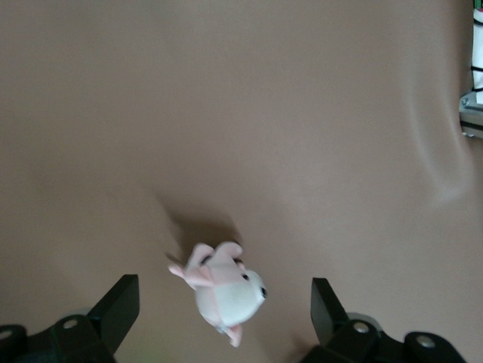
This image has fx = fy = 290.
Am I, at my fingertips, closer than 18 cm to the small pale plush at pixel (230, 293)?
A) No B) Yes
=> A
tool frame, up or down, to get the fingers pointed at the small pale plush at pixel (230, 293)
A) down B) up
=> A
